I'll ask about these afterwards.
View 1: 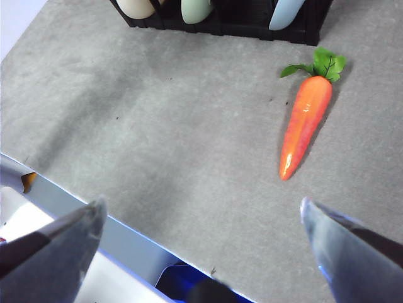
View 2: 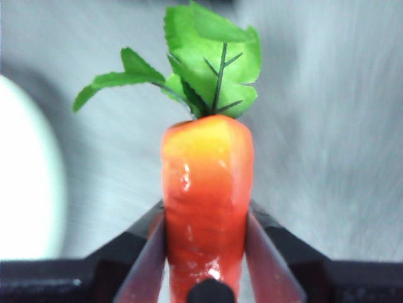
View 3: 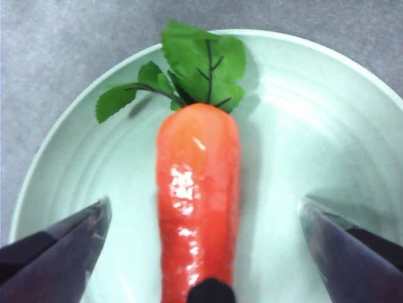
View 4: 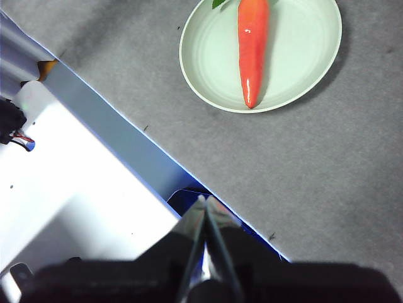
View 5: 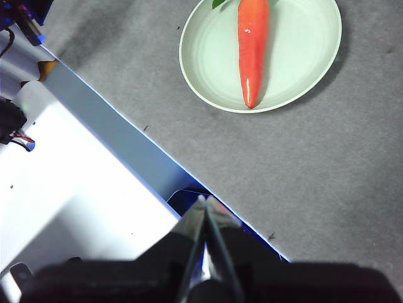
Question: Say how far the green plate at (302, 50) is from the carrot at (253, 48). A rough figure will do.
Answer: 6cm

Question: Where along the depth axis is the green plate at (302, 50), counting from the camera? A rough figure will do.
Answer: 35cm

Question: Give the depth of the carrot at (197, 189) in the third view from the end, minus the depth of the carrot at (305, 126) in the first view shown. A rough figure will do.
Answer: -24cm

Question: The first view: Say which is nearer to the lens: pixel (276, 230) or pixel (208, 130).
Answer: Pixel (276, 230)

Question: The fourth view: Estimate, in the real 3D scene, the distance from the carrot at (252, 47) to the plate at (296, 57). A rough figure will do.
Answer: 6cm

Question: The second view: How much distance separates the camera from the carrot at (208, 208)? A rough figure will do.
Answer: 10cm

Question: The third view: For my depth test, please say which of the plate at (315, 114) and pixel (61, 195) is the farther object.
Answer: Pixel (61, 195)

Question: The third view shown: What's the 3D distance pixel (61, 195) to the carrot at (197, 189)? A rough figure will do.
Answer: 10cm

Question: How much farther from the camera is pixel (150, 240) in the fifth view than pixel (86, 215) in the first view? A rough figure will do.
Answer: 24cm

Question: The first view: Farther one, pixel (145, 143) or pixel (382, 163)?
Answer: Pixel (145, 143)

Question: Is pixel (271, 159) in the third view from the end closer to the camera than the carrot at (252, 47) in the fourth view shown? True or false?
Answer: True

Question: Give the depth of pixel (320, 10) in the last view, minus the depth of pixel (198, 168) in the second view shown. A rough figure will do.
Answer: 24cm

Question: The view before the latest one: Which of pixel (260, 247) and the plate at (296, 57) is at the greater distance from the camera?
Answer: The plate at (296, 57)

